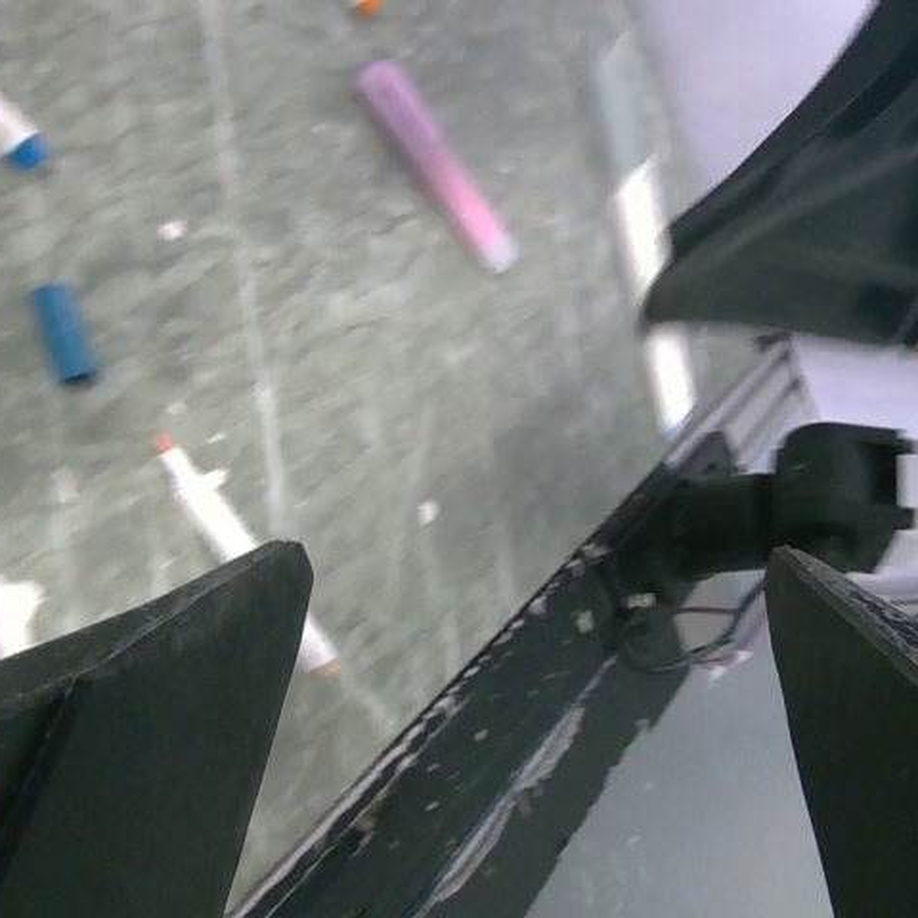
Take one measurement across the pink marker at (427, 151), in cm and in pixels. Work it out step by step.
Real span ≈ 11.8 cm
Edges: (368, 63), (505, 269)
Apparent span = √((505 - 368)² + (269 - 63)²) = 247 px
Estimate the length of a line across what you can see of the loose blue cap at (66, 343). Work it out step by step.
Real span ≈ 3.4 cm
Edges: (46, 284), (80, 383)
Apparent span = √((80 - 46)² + (383 - 284)²) = 105 px
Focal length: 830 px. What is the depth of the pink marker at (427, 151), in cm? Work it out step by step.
Distance = focal length · real span / apparent span = 830 · 11.8 / 247 = 39.7 cm
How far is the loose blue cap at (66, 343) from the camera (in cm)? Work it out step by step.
Distance = focal length · real span / apparent span = 830 · 3.4 / 105 = 26.9 cm
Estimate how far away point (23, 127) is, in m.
0.27
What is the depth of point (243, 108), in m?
0.34
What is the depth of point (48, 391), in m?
0.27
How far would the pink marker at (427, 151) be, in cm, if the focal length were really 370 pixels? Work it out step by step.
Distance = focal length · real span / apparent span = 370 · 11.8 / 247 = 17.7 cm
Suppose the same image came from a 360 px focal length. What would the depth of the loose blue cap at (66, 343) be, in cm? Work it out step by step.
Distance = focal length · real span / apparent span = 360 · 3.4 / 105 = 11.7 cm
